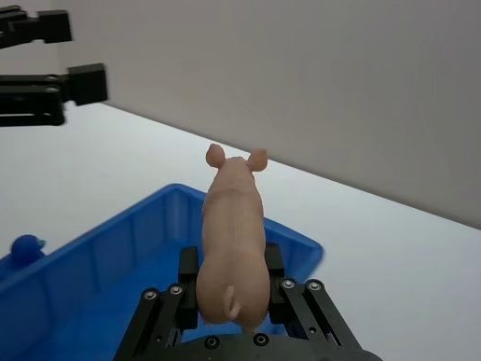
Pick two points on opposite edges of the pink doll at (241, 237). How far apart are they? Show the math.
Actual span ≈ 2.7 cm
Opposite edges: (202, 235), (265, 239)
Apparent span = sqrt((265 - 202)^2 + (239 - 235)^2) = 63 px
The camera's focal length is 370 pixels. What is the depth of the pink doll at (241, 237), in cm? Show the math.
Distance = focal length * actual span / apparent span = 370 * 2.7 / 63 = 15.9 cm
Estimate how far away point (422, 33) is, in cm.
44.0
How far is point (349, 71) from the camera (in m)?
0.51
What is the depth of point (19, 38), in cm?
22.5
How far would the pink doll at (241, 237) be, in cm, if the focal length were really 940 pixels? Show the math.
Distance = focal length * actual span / apparent span = 940 * 2.7 / 63 = 40.3 cm
